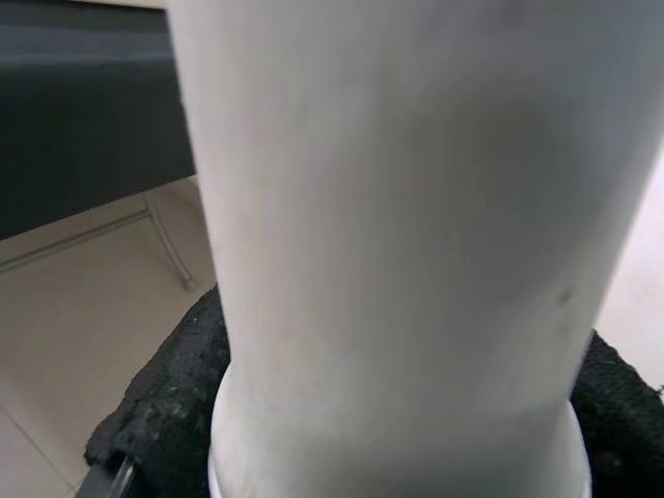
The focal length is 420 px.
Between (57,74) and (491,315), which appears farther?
(57,74)

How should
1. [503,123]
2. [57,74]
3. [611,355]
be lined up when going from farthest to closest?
[57,74] → [611,355] → [503,123]

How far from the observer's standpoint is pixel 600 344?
0.072 m

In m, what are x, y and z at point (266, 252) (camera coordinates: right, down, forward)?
(-0.010, 0.001, 0.059)

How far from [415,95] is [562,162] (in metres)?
0.021

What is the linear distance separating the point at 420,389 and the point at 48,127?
0.244 m

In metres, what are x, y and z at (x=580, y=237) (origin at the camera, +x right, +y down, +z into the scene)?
(0.038, -0.002, 0.064)

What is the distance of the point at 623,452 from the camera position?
63 millimetres

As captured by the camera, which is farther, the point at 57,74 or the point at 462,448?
the point at 57,74

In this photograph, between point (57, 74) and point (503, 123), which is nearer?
point (503, 123)

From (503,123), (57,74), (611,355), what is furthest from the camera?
(57,74)

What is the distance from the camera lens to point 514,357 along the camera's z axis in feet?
0.206

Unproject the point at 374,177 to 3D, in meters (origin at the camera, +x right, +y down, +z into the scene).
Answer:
(0.005, -0.008, 0.050)

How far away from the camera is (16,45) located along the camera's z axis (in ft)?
0.678

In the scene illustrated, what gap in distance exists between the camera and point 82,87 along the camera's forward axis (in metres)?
0.225

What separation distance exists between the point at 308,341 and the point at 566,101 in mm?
45

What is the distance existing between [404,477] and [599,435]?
31mm

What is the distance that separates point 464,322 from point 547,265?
0.014m

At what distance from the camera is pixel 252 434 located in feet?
0.214

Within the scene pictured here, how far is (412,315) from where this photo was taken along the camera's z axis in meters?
0.057

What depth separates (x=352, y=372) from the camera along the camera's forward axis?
0.200 ft

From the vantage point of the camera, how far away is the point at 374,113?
4.8cm
